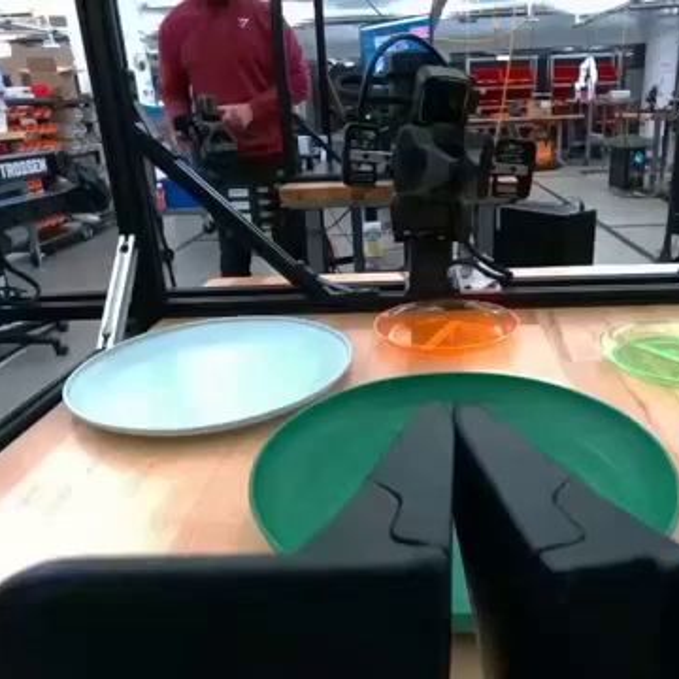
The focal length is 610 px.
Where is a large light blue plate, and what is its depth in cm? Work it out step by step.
Pixel: (210, 376)
Edges: (66, 404), (349, 348)
Span in pixels = sqrt((349 - 66)^2 + (404 - 348)^2) = 288 px
Real span: about 26.2 cm
Distance from the camera = focal length * real span / span in pixels = 610 * 26.2 / 288 = 55.5 cm
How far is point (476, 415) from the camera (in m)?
0.099
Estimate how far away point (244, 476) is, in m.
0.439
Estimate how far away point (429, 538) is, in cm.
6.1
